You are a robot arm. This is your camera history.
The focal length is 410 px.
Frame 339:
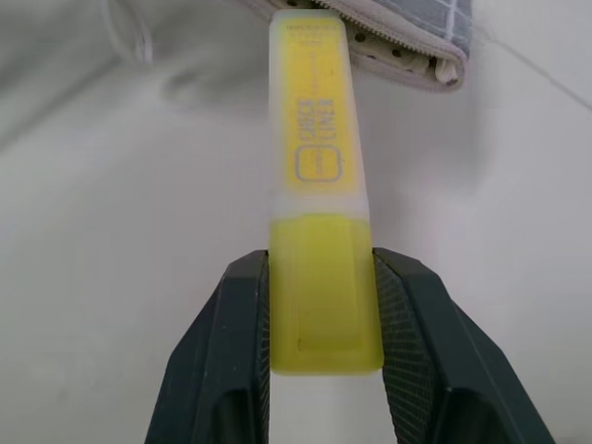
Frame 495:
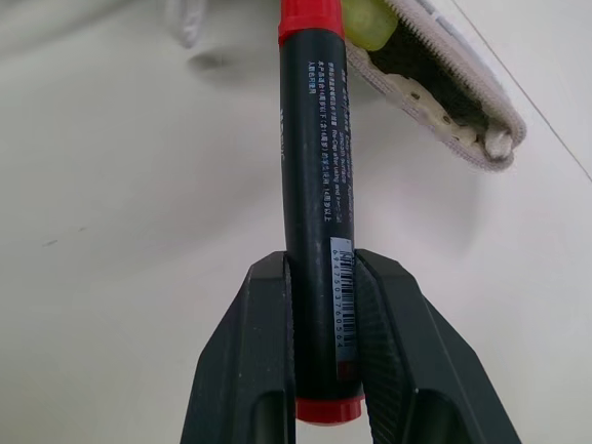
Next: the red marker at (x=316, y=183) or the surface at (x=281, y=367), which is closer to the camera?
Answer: The surface at (x=281, y=367).
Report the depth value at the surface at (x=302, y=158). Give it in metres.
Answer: Approx. 0.092 metres.
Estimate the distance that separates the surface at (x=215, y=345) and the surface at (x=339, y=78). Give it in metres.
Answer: Approx. 0.066 metres.
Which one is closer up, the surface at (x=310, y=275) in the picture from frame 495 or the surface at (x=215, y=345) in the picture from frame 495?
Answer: The surface at (x=215, y=345) in the picture from frame 495.
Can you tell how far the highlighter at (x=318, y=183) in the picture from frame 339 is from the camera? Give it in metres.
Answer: Approx. 0.099 metres.
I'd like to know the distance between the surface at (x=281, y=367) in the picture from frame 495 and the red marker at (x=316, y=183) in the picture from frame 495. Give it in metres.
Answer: Approx. 0.044 metres.
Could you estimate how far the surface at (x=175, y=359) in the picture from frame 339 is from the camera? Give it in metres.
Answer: Approx. 0.063 metres.
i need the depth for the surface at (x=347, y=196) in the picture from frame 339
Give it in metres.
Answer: Approx. 0.097 metres.
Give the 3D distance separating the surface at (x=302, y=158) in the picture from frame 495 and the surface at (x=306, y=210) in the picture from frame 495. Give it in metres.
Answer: Approx. 0.012 metres.
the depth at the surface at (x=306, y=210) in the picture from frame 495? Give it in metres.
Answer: Approx. 0.090 metres.
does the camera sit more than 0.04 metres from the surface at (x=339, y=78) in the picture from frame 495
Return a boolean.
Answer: True
